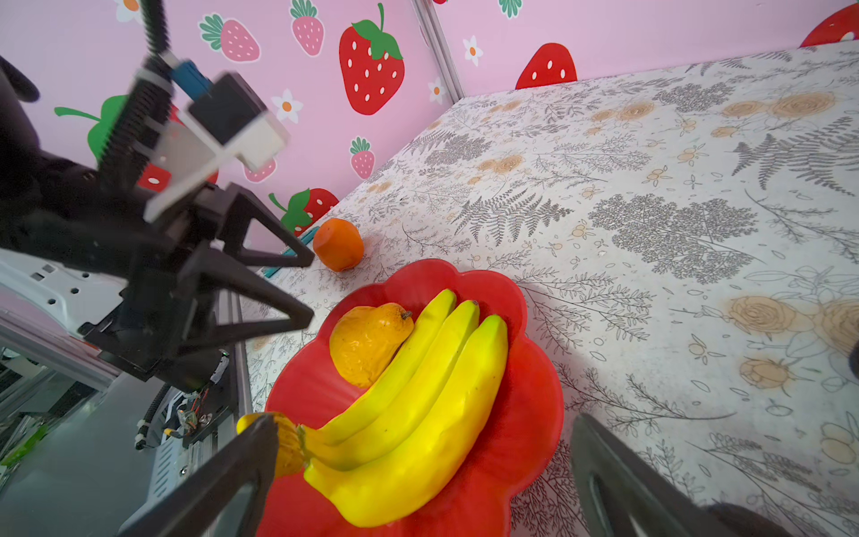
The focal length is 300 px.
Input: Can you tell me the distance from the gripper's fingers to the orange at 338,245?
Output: 14.9 in.
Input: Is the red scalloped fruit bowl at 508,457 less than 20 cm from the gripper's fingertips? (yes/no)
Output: Yes.
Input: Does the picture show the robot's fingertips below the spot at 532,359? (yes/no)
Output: Yes.
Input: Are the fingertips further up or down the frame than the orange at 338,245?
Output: Down.
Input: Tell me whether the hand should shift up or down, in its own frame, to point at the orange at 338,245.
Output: Down.
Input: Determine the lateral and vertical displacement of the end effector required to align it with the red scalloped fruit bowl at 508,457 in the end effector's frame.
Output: 1.9 in right; 3.5 in down.
